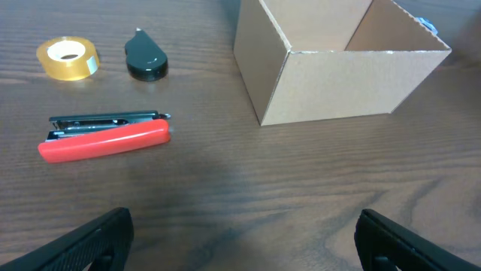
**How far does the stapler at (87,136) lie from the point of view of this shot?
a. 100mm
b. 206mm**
b

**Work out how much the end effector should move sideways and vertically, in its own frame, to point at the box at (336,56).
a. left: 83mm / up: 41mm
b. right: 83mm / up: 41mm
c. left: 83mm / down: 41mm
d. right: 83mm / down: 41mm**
b

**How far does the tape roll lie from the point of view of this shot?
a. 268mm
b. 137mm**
a

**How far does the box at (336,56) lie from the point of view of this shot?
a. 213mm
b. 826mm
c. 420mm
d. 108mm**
a

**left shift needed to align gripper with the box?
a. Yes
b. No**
b

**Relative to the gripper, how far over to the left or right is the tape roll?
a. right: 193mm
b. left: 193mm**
b

